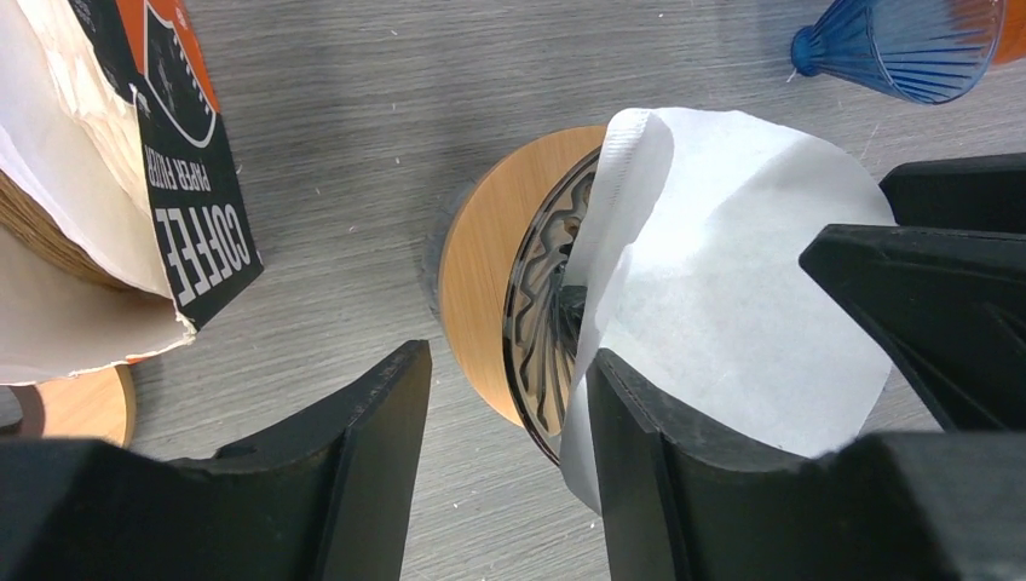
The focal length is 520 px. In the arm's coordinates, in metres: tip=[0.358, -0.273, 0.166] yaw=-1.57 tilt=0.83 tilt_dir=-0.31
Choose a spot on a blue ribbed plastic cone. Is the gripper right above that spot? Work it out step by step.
Blue ribbed plastic cone: at (910, 47)
Where the gripper would land: (470, 333)
Gap right in the picture ≈ 0.269 m
Gap up in the picture ≈ 0.143 m
Picture right, in the arm's axes = (cos(yaw), sin(yaw)) = (cos(-1.57), sin(-1.57)) = (0.001, -1.000)
Picture up, in the arm's axes = (-sin(yaw), cos(yaw)) = (1.000, 0.001)
Move = gap right × picture right + gap up × picture up = 0.269 × (0.001, -1.000) + 0.143 × (1.000, 0.001) = (0.143, -0.269) m
New position = tip + move = (0.358, -0.273) + (0.143, -0.269) = (0.501, -0.542) m
Length of the move = √(0.143² + (-0.269)²) = 0.305 m
Lined up (within 0.02 m)? 0.305 ≥ 0.02, so no
